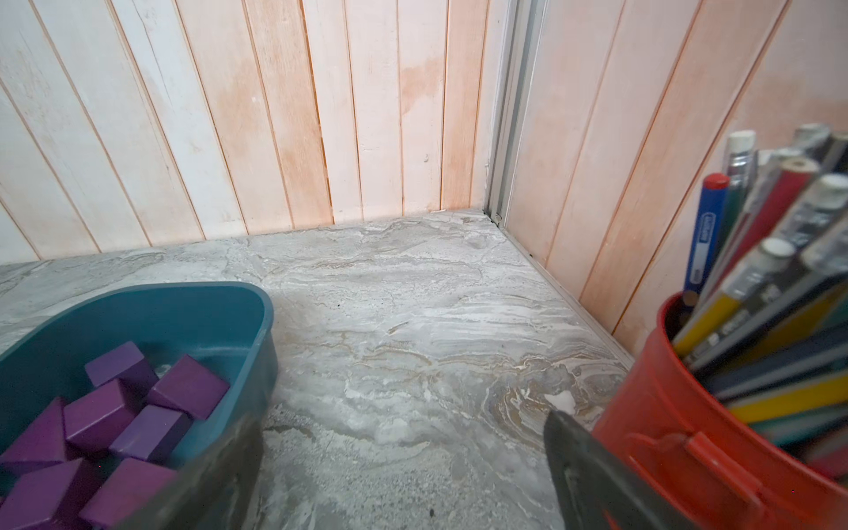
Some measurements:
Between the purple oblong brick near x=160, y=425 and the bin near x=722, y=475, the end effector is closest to the bin.
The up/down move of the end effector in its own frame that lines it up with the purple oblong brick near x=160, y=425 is 10.1 cm down.
